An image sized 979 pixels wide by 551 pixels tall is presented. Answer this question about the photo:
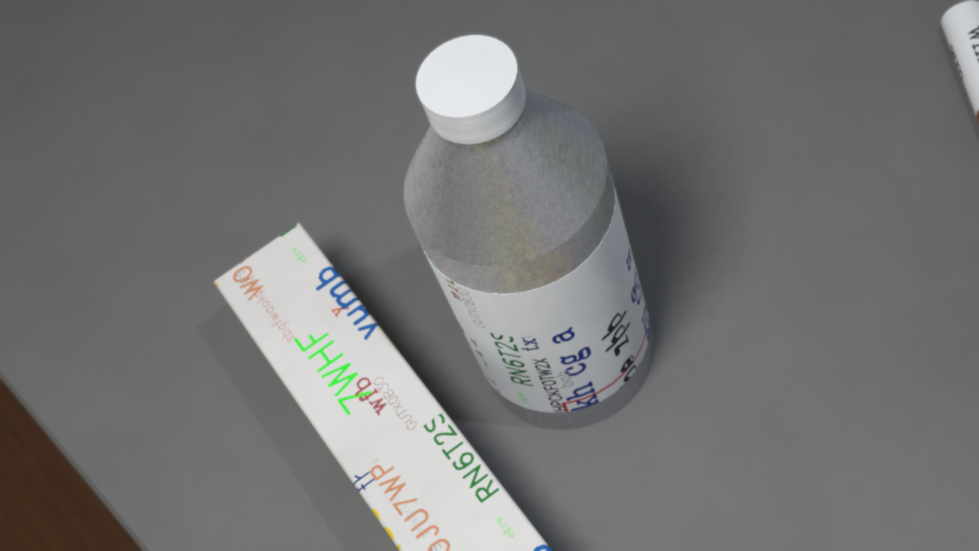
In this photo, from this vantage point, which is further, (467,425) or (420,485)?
(467,425)

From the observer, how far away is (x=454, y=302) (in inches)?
18.93

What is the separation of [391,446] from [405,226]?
13.1 cm

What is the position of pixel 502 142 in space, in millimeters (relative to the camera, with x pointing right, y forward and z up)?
(4, 423, 39)

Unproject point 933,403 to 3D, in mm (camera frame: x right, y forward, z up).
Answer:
(158, 511, -46)

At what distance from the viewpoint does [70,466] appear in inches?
60.02

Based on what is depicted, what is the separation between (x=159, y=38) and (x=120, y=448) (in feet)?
0.718

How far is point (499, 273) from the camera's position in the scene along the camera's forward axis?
1.456ft

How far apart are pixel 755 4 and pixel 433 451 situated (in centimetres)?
25.8

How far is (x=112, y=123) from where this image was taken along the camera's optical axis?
0.673 meters

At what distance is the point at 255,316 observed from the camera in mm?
541

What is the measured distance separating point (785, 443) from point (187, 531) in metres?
0.228

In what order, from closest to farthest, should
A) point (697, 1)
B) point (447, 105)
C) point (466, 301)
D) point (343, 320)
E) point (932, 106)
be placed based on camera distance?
1. point (447, 105)
2. point (466, 301)
3. point (343, 320)
4. point (932, 106)
5. point (697, 1)

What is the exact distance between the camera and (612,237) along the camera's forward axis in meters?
0.464

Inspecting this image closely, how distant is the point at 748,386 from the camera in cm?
53.1

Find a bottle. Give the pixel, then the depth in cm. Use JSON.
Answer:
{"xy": [527, 239], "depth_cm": 43.6}

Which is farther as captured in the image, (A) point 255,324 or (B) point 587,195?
(A) point 255,324

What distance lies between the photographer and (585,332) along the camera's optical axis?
48.4 centimetres
